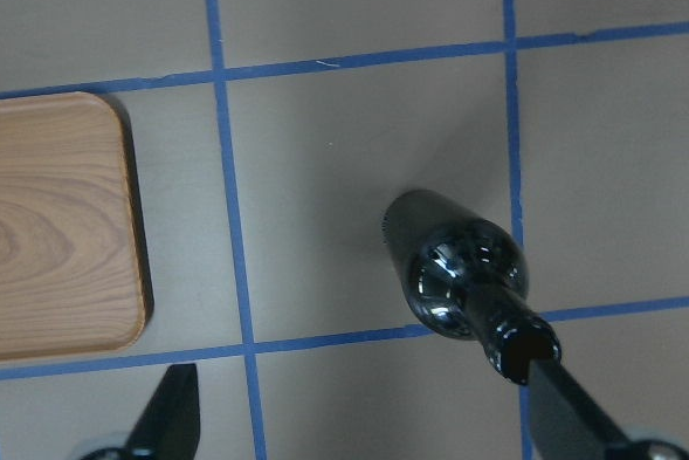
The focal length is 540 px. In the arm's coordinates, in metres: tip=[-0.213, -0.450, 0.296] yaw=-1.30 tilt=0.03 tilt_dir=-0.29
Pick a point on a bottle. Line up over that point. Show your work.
Bottle: pixel (461, 269)
Spot straight below the gripper: (328, 217)
Error right in the image ~ 0.068 m
Error up in the image ~ -0.004 m
Image right, in the arm's axes = (cos(yaw), sin(yaw)) = (cos(-1.30), sin(-1.30)) = (0.267, -0.964)
Image up, in the arm's axes = (-sin(yaw), cos(yaw)) = (0.964, 0.267)
Move = error right * image right + error up * image up = 0.068 * (0.267, -0.964) + (-0.004) * (0.964, 0.267) = (0.014, -0.067) m
New position = tip + move = (-0.213, -0.450) + (0.014, -0.067) = (-0.199, -0.517) m
Distance to move = sqrt(0.014**2 + (-0.067)**2) = 0.068 m
Already lined up (within 0.02 m)? 0.068 >= 0.02, so no
